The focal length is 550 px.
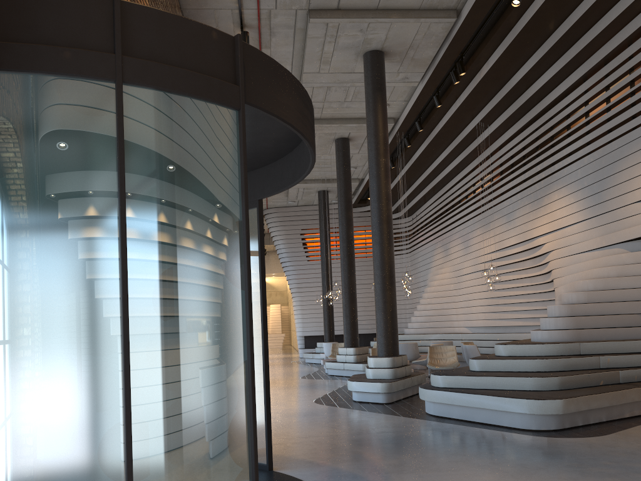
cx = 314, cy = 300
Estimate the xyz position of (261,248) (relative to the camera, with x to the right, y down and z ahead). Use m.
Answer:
(-0.47, -0.47, 5.02)

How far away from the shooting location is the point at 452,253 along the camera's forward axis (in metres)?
16.2

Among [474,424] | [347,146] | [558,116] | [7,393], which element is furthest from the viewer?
[347,146]

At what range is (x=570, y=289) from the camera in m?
8.88

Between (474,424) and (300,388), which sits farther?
(300,388)

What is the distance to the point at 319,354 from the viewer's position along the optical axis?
18.5 meters

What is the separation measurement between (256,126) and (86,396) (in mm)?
2398

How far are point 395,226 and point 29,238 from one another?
67.1 ft

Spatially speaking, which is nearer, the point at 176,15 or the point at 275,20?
the point at 176,15

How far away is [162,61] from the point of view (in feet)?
8.39

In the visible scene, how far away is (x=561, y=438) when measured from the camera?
5734 millimetres

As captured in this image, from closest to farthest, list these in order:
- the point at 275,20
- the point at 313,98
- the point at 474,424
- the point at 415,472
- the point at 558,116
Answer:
the point at 415,472, the point at 474,424, the point at 275,20, the point at 558,116, the point at 313,98

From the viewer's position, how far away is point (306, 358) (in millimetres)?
19406

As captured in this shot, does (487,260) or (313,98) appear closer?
(313,98)

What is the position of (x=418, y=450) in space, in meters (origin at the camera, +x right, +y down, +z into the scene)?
(1.04, 1.49, 5.48)

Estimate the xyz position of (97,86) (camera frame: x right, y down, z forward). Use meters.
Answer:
(-0.94, -0.93, 2.40)

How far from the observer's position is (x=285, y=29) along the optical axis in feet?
29.6

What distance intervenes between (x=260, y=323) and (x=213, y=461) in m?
2.52

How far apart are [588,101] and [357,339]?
7.15 metres

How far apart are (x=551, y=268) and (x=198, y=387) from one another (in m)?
9.62

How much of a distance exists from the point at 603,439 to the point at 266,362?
3543 mm

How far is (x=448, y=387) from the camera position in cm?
736

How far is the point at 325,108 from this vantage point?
1236 cm
